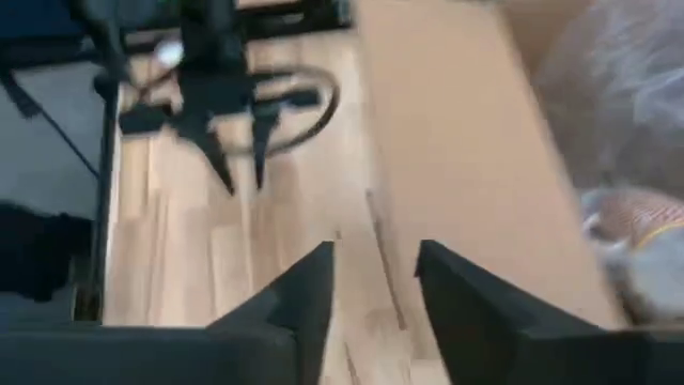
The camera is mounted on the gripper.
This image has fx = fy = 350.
Operator: What is the distance between the camera and point (322, 120)? Round it. Tell me briefly.
Robot: About 56 cm from the camera.
Operator: Depth estimate for point (394, 316), please. Round it. Answer in a sentence.
Robot: It's 44 cm away.
Operator: Depth order question: does point (507, 82) come after point (152, 200) going away from the camera? Yes or no?
Robot: no
Operator: From this vantage point, how far off is point (145, 145)? Round it. Answer in a sentence.
Robot: Point (145, 145) sits about 53 cm away.
Operator: How far away from the viewer does point (170, 61) sit? Round it. Tell me briefly.
Robot: Somewhere near 57 cm.
